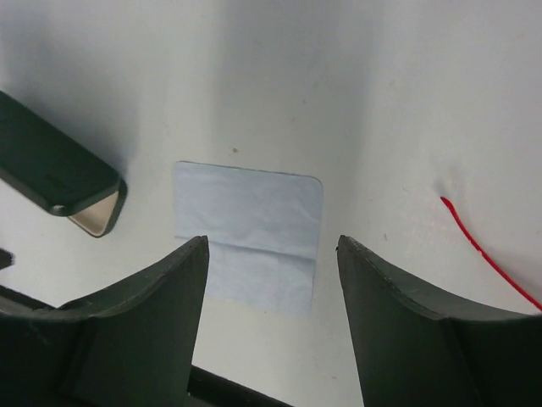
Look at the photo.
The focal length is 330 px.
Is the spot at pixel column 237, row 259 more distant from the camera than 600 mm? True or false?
false
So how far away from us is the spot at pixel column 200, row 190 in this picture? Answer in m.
~0.304 m
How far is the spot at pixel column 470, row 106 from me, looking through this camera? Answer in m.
~0.225 m
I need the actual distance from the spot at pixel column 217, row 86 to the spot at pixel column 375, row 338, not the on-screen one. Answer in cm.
~23.9 cm
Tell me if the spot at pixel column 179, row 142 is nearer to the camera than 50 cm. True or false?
true
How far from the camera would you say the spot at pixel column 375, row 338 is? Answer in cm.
~9.0 cm
